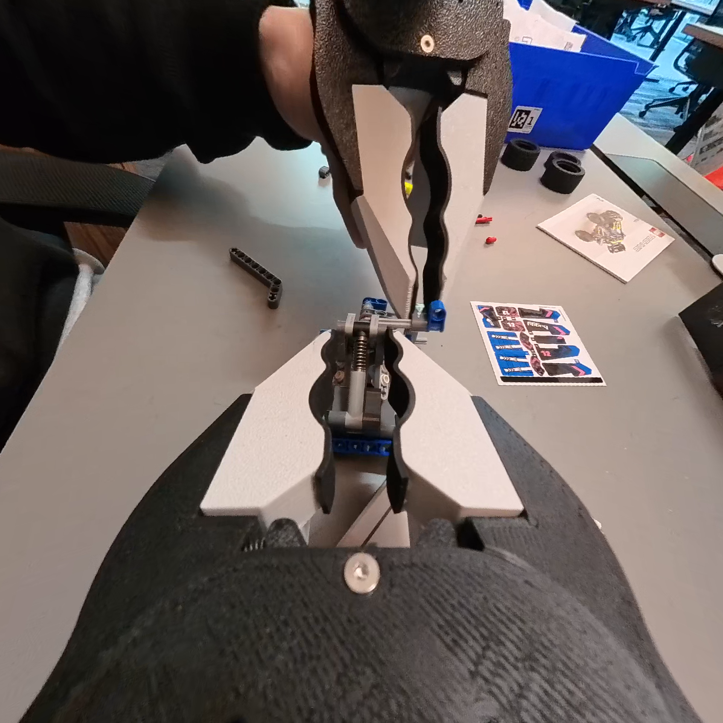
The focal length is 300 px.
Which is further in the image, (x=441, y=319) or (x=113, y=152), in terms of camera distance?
(x=113, y=152)

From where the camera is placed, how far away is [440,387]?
9.6 centimetres

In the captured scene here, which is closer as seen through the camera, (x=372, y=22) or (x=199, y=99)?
(x=372, y=22)

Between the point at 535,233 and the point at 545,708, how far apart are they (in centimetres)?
37.6

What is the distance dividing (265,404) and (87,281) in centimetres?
31.1

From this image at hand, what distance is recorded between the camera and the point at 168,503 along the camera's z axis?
64 mm

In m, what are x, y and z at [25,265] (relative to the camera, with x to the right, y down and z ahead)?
(-0.244, -0.069, 0.220)

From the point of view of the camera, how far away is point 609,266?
30.4 centimetres

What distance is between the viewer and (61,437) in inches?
6.08

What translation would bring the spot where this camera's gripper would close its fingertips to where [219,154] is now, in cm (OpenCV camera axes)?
(-11.2, -14.9, 8.6)

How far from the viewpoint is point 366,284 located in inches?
9.70

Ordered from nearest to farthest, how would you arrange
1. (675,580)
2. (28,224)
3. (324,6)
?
1. (324,6)
2. (675,580)
3. (28,224)

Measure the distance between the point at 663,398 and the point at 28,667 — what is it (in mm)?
369

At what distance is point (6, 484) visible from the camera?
0.460 ft

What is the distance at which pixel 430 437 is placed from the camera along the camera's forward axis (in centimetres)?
7.9

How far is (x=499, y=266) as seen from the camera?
0.283 meters

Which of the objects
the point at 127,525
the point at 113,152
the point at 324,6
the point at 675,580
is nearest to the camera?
the point at 127,525

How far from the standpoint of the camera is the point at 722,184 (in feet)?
7.118

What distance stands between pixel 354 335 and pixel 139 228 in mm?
223

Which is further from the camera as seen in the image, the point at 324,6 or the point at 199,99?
the point at 199,99

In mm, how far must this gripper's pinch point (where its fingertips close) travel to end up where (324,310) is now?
81

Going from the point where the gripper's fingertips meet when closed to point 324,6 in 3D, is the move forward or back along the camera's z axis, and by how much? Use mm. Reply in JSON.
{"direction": "back", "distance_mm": 38}

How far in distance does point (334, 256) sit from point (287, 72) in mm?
119

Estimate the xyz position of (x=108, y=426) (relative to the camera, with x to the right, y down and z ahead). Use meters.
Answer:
(-0.134, 0.034, 0.160)

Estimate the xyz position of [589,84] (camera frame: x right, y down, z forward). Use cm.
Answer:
(29.7, -36.0, 39.4)

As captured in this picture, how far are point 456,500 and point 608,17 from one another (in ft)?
12.957

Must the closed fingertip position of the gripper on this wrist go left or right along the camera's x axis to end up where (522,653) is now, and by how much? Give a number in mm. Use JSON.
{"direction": "right", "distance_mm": 22}
